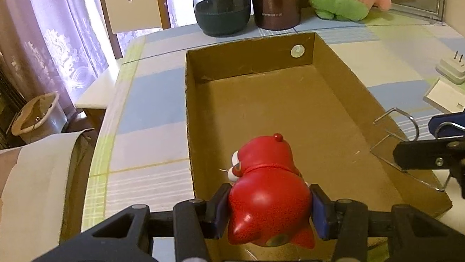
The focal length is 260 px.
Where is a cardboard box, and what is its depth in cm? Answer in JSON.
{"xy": [246, 89], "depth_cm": 39.5}
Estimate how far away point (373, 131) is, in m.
0.298
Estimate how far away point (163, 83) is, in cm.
42.1
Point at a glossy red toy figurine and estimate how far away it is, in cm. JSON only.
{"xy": [270, 199], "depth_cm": 11.7}
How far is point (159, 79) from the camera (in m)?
0.430
